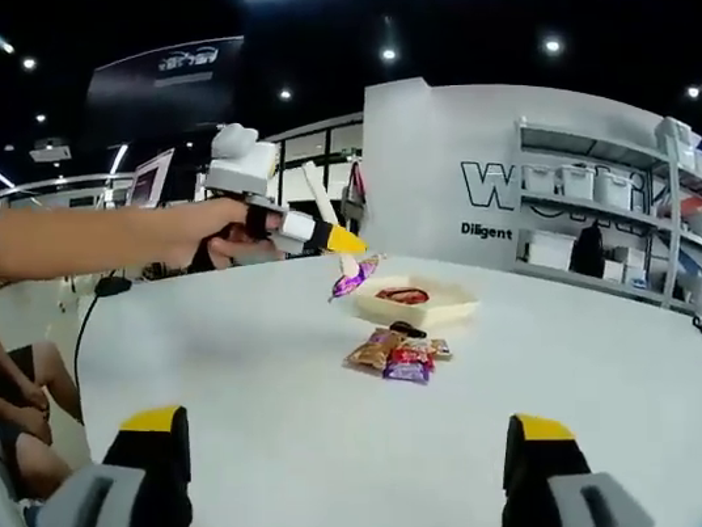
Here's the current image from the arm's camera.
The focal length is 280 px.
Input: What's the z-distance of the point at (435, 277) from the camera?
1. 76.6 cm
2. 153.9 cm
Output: 1
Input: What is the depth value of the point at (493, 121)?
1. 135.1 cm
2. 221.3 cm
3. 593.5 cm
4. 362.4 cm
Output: 2
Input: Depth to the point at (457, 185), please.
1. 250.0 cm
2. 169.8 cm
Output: 1
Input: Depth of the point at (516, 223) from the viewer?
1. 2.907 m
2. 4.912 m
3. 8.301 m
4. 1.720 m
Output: 4
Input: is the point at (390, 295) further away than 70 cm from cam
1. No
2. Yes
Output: 1
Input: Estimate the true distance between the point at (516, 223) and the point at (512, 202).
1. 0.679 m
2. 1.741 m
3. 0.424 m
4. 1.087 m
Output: 1
